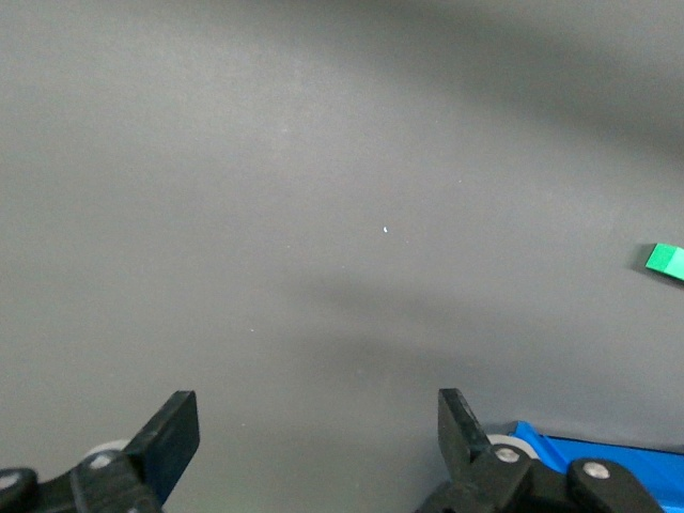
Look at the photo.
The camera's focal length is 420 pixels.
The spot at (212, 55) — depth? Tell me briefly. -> Estimated at 50.0 centimetres.
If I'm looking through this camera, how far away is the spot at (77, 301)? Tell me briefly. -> Roughly 55.2 centimetres from the viewpoint.
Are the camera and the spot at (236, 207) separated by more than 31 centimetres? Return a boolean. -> True
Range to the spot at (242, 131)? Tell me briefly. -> Somewhere near 51.9 centimetres.
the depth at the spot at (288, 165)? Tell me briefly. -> 52.8 centimetres or so.
